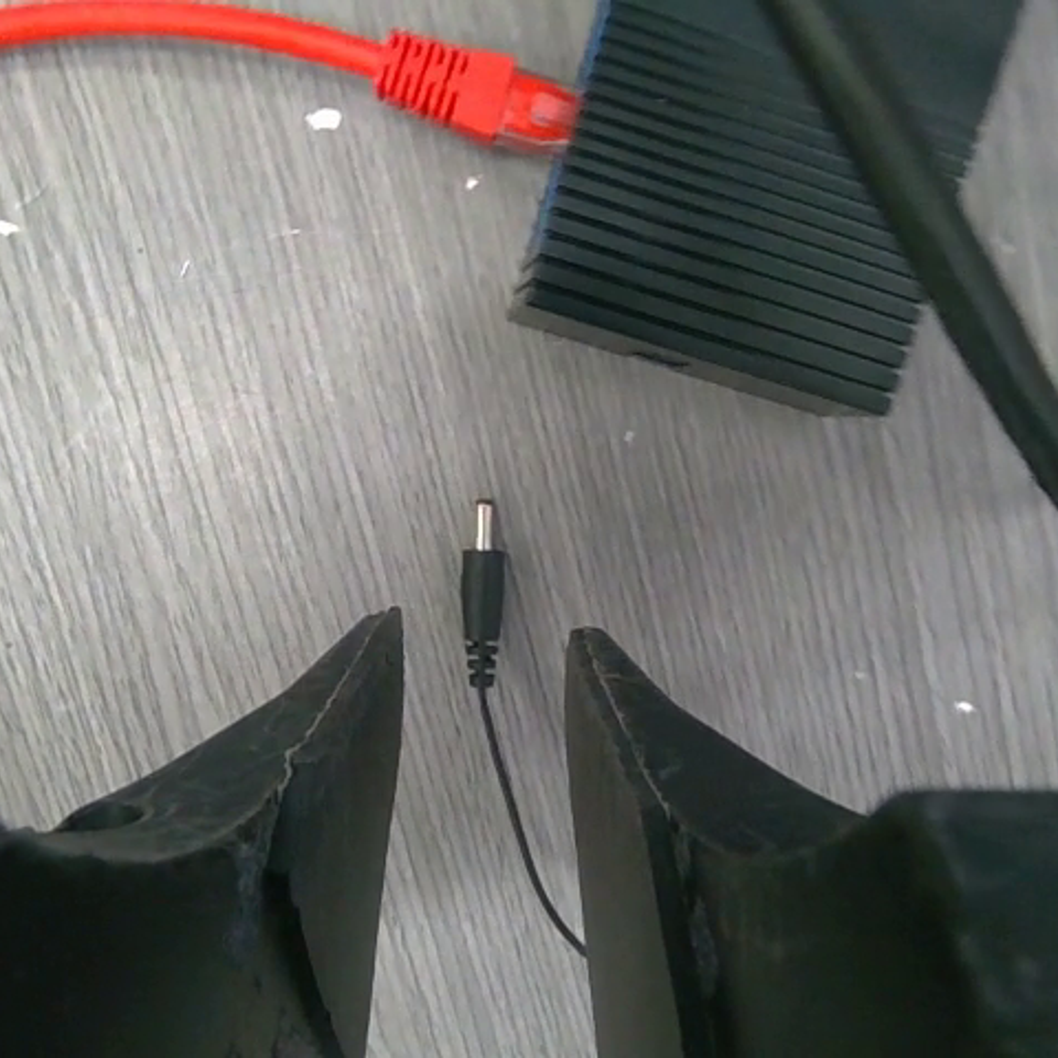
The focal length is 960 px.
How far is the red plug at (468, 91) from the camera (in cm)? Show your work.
True size ≈ 3.3 cm
Edge pixels: (382, 69), (572, 119)
Size in pixels = √((572 − 382)² + (119 − 69)²) = 196 px
Depth = focal length × true size ÷ size in pixels = 960 × 3.3 ÷ 196 = 16.2 cm
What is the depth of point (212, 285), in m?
0.18
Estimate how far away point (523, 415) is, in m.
0.19
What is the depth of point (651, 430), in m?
0.19
